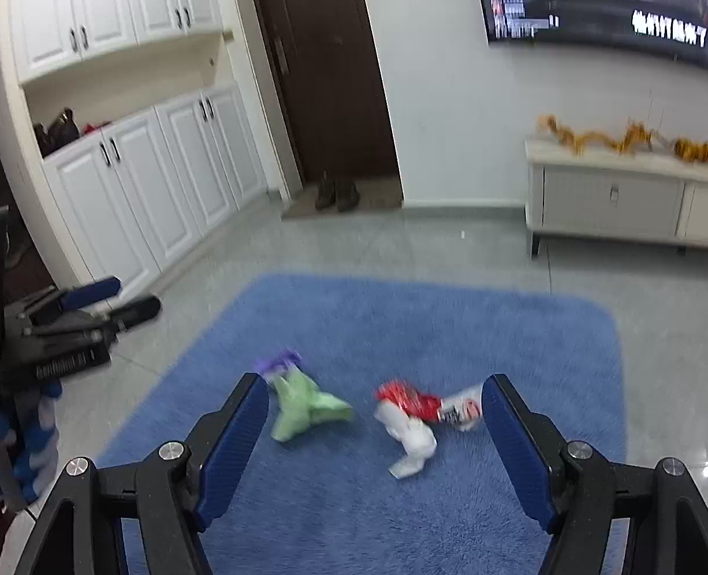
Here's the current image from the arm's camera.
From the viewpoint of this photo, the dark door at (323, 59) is 76.9 in away.
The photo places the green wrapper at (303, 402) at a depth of 13.3 in.
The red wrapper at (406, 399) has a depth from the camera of 13.0 in.
